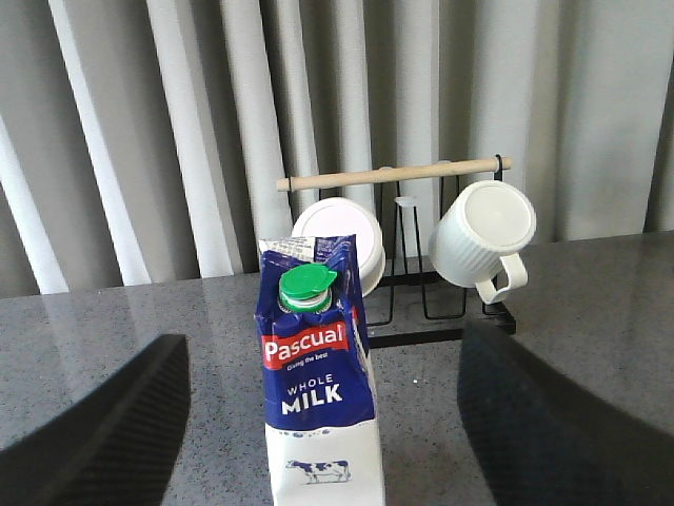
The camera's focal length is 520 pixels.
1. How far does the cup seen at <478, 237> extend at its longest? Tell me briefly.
Around 11.1 cm long.
